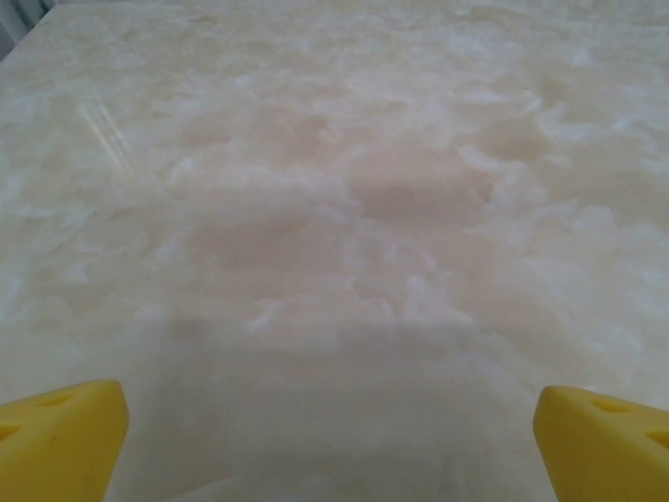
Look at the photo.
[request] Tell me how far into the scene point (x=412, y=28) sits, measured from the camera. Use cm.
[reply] Point (x=412, y=28) sits about 29.8 centimetres away.
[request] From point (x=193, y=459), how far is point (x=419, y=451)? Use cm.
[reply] Approximately 7.5 centimetres.
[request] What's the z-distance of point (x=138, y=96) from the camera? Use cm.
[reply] Depth: 26.9 centimetres.
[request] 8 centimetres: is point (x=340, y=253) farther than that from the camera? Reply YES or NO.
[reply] YES
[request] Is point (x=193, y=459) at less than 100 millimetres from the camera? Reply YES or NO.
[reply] NO
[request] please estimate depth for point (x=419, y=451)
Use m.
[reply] The camera is 0.134 metres from point (x=419, y=451).
